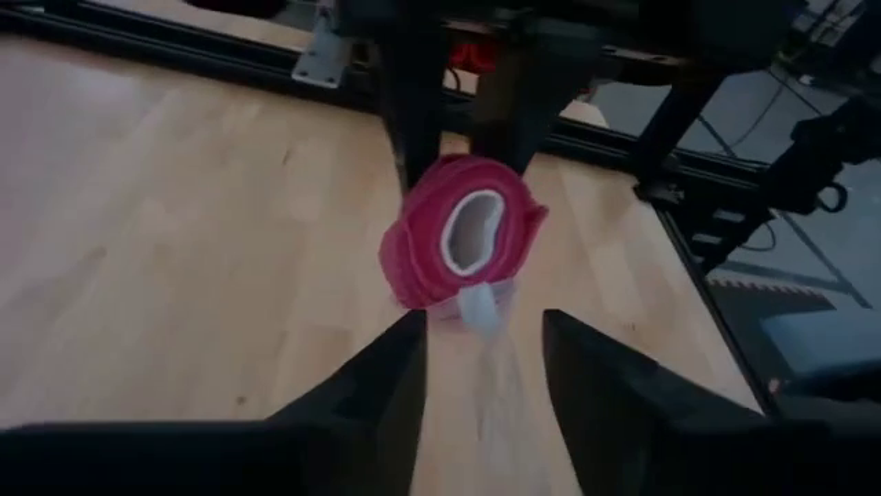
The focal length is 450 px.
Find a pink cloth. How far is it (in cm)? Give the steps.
Position in the image: (460, 174)
Edges: (403, 304), (512, 171)
Size in pixels = sqrt((512 - 403)^2 + (304 - 171)^2) = 172 px
True size: about 5.0 cm
Distance = focal length * true size / size in pixels = 450 * 5.0 / 172 = 13.1 cm
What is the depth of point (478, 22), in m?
0.134
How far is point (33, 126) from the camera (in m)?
0.366
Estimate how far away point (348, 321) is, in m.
0.319
